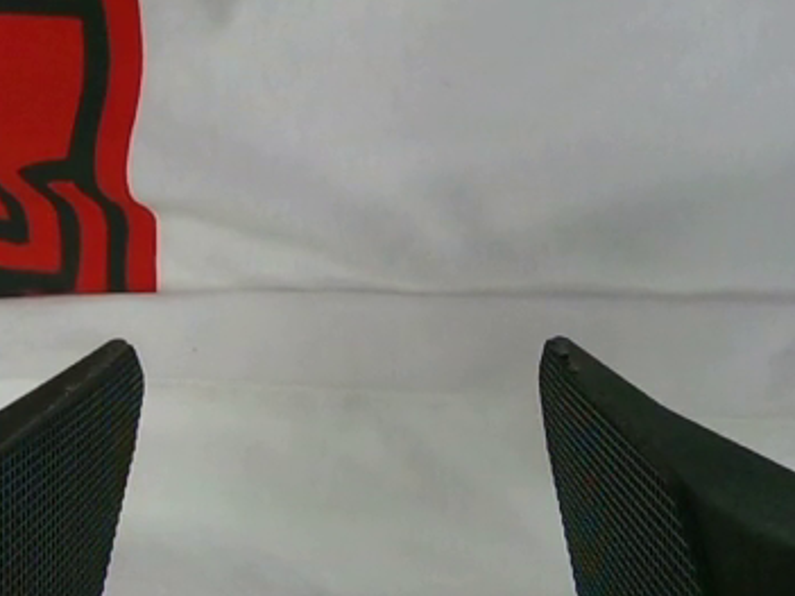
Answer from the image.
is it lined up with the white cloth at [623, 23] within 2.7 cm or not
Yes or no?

No.

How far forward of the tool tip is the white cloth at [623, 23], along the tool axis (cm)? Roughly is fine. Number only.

10

